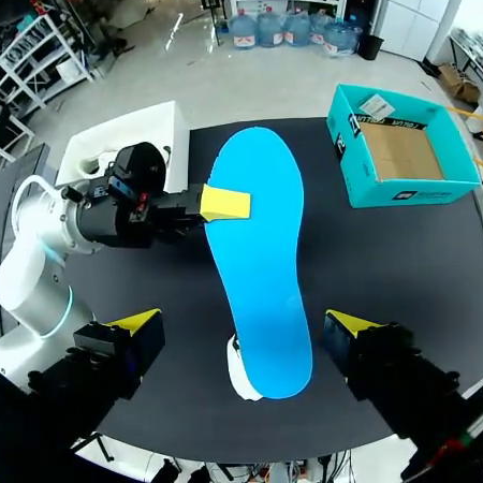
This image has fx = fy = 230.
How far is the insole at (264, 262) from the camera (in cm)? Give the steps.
Actual size: about 6.6 cm
Endpoints: (215, 265), (296, 261)
Size in the image = sqrt((296 - 215)^2 + (265 - 261)^2) = 81 px
Distance from the camera = focal length * actual size / size in the image = 230 * 6.6 / 81 = 18.7 cm
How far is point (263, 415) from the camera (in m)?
0.414
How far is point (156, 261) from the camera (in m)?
0.528
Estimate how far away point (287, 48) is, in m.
1.771
